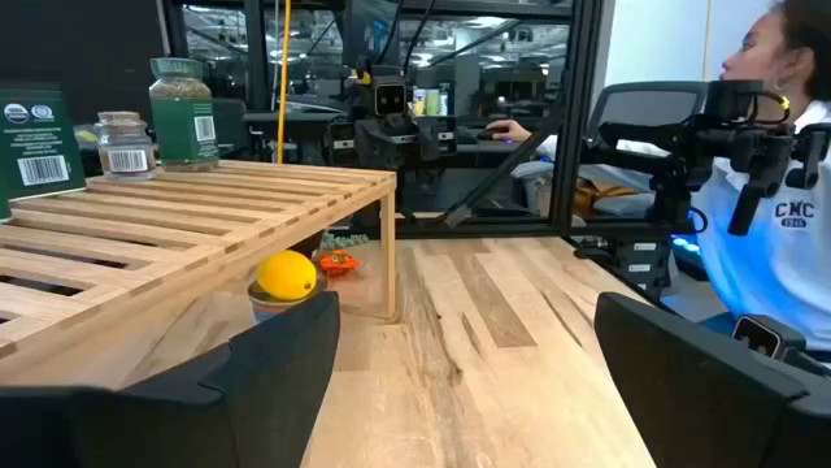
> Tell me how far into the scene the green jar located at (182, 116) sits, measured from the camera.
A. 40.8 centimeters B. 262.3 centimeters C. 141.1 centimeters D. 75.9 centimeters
A
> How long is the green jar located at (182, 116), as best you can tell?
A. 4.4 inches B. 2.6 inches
A
